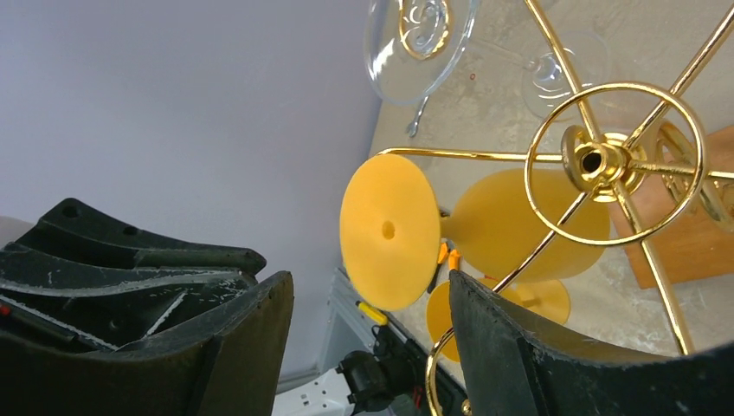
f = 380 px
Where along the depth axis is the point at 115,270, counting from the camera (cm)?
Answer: The point at 115,270 sits about 18.7 cm away.
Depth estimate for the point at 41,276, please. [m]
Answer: I'd estimate 0.177 m.
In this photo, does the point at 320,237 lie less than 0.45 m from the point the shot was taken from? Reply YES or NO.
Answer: NO
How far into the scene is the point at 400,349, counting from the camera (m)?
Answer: About 0.684 m from the camera.
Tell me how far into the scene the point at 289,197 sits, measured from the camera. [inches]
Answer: Roughly 29.1 in from the viewpoint.
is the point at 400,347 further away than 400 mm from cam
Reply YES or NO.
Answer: YES
